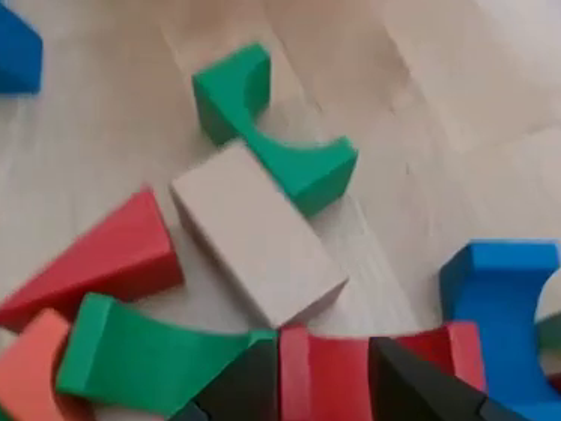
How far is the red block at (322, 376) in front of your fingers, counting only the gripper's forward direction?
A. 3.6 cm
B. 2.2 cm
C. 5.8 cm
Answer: A.
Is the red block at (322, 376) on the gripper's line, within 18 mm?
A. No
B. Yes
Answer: A.
